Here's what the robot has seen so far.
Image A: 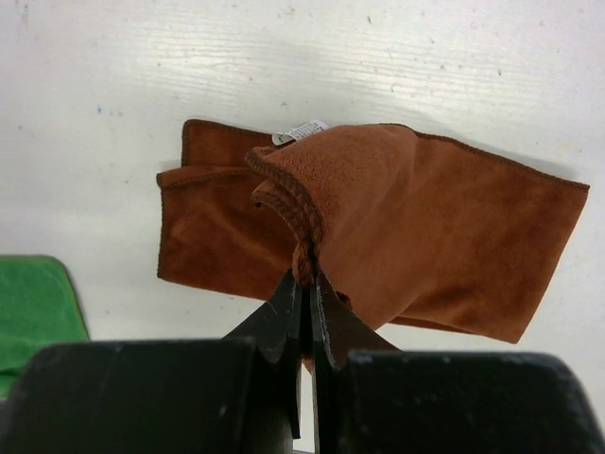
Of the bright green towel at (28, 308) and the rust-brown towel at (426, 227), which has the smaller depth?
Going with the rust-brown towel.
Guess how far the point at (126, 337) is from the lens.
Depth: 39.2 centimetres.
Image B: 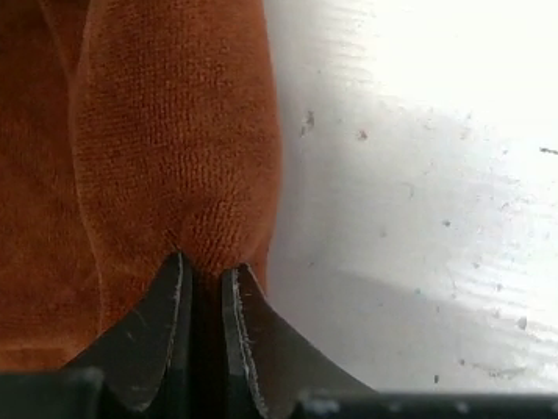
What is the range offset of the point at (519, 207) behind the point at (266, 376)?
Roughly 8.1 centimetres farther from the camera.
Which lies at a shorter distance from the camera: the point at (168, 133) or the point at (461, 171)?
Should be the point at (168, 133).
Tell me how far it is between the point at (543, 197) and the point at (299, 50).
Roughly 7.2 centimetres.
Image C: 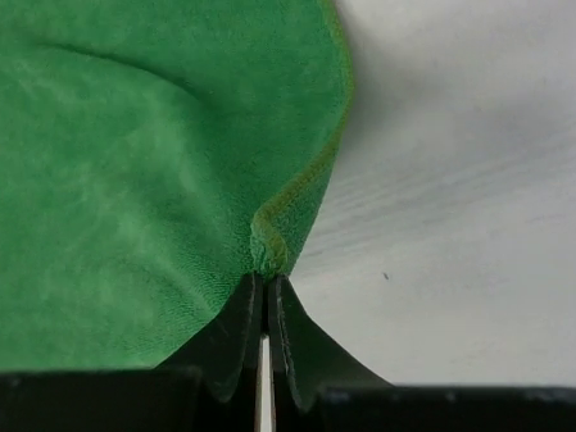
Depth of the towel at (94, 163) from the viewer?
Its depth is about 30.4 centimetres.
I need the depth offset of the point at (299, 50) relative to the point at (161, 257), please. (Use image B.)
Estimated 2.9 centimetres.
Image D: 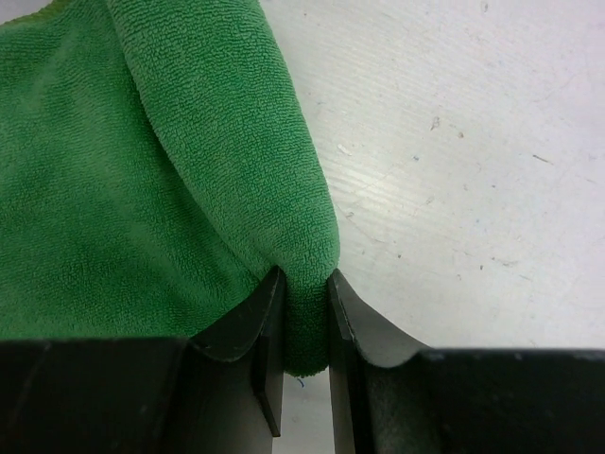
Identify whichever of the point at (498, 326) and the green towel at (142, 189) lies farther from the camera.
Probably the point at (498, 326).
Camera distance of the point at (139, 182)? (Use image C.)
About 28.6 centimetres from the camera.
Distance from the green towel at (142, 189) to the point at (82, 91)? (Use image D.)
They're about 4.3 centimetres apart.
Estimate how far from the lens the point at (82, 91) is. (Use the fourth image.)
That's 14.2 centimetres.
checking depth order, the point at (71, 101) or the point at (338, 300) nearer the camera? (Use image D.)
The point at (338, 300) sits closer.
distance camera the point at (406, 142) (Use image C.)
Looks like 25.2 centimetres.
